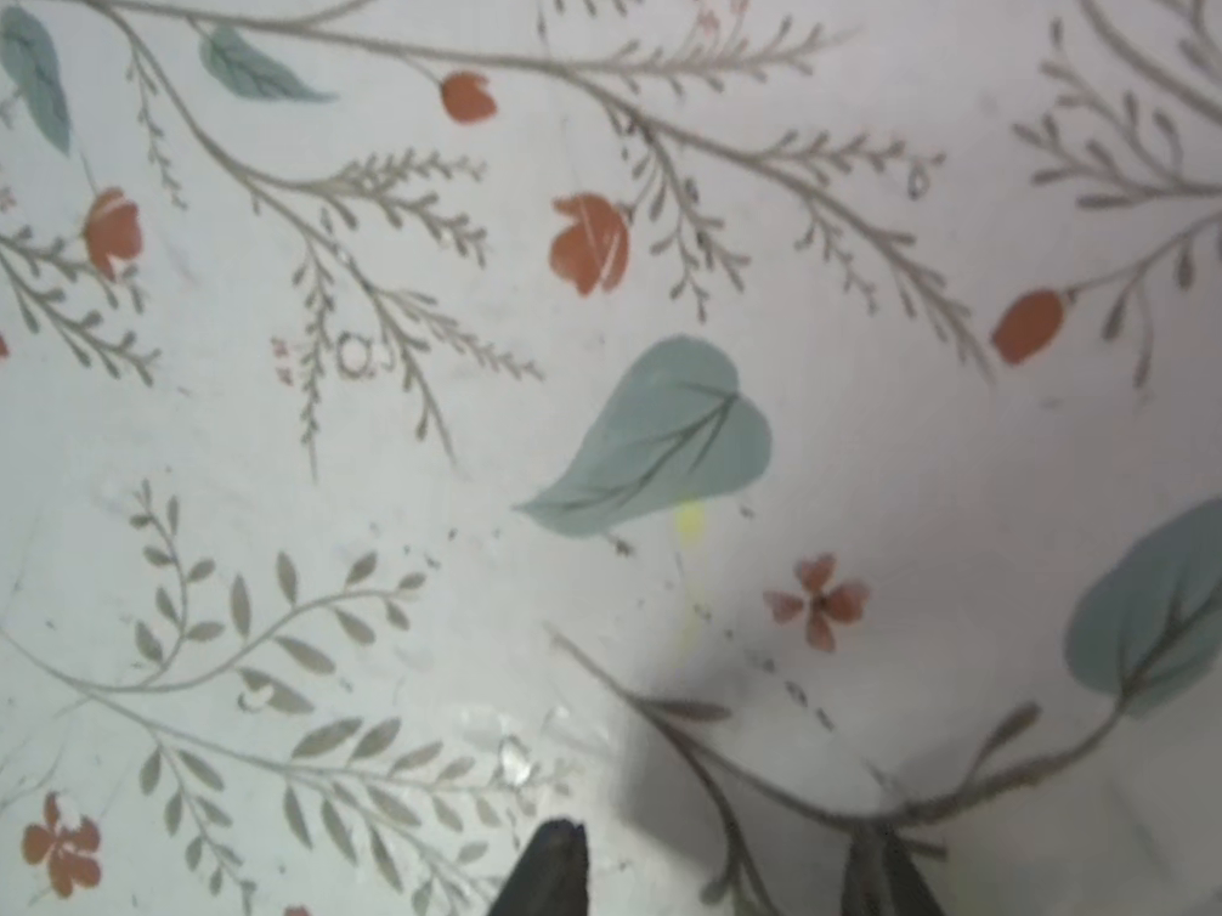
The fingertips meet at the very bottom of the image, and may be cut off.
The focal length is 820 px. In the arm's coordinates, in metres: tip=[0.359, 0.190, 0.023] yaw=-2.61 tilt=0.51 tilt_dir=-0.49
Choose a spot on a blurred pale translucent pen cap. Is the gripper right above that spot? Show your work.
Blurred pale translucent pen cap: pixel (1149, 821)
Spot straight below the gripper: (725, 832)
Gap right in the image ~ 0.048 m
Gap up in the image ~ 0.007 m
Image right, in the arm's axes = (cos(yaw), sin(yaw)) = (cos(-2.61), sin(-2.61)) = (-0.862, -0.507)
Image up, in the arm's axes = (-sin(yaw), cos(yaw)) = (0.507, -0.862)
Move = gap right * image right + gap up * image up = 0.048 * (-0.862, -0.507) + 0.007 * (0.507, -0.862) = (-0.038, -0.030) m
Target = tip + move = (0.359, 0.190) + (-0.038, -0.030) = (0.321, 0.160) m
Distance to move = sqrt((-0.038)**2 + (-0.030)**2) = 0.048 m
Lined up (within 0.02 m)? 0.048 >= 0.02, so no
